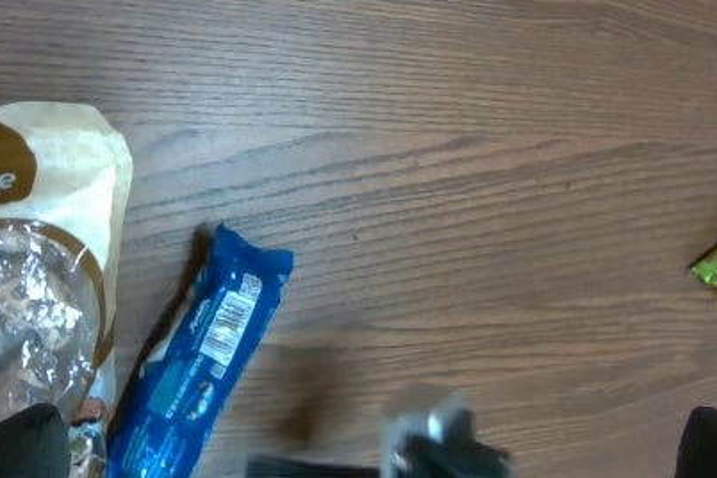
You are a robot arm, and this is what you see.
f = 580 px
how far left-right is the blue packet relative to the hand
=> Left: 85 mm
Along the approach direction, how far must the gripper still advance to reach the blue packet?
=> 162 mm
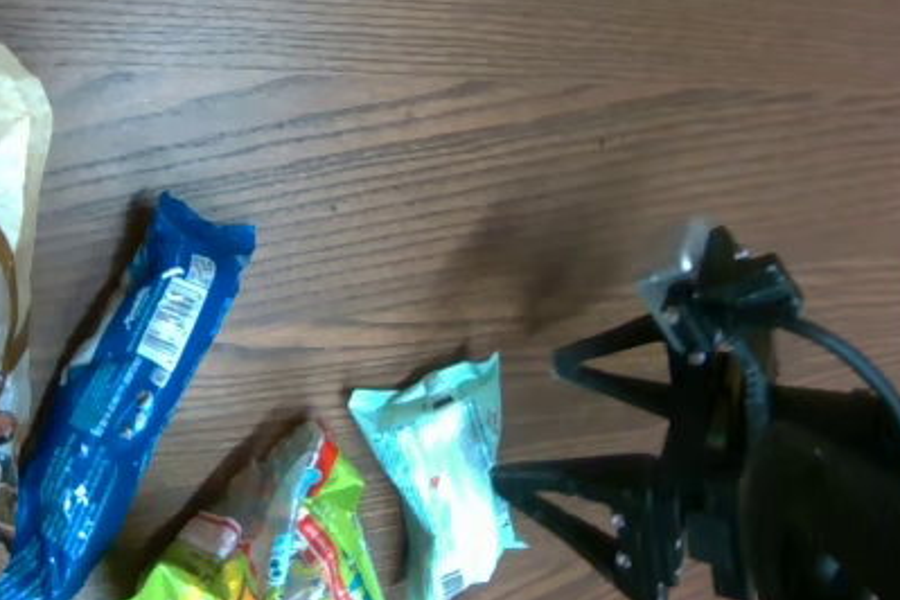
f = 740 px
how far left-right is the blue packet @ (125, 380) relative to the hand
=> Left: 88 mm
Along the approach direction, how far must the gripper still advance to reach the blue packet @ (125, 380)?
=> 160 mm
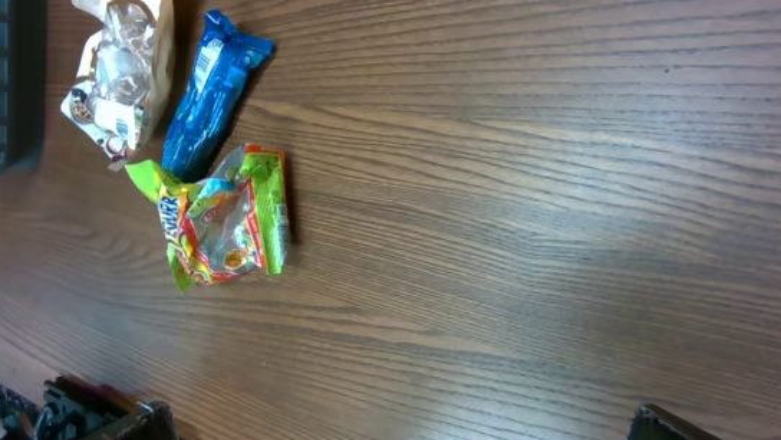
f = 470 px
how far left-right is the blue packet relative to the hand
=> Left: 143 mm
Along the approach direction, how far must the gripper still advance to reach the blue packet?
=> 355 mm
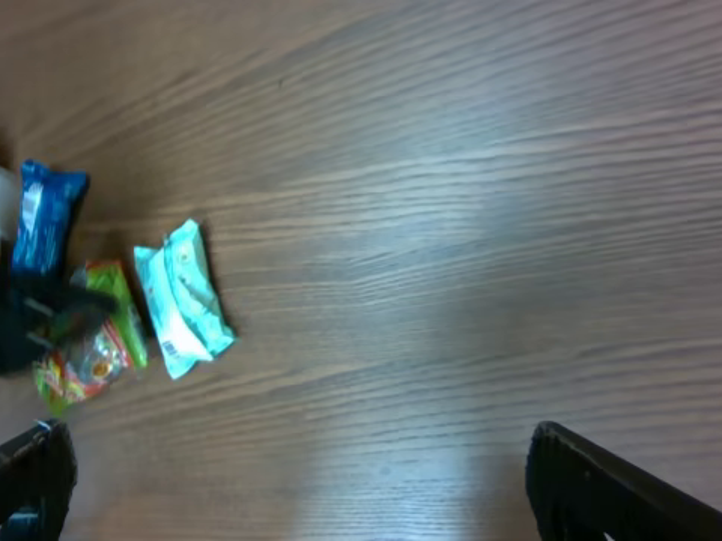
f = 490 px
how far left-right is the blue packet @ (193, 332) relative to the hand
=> Left: 92 mm
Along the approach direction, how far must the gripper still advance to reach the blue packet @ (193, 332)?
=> 289 mm
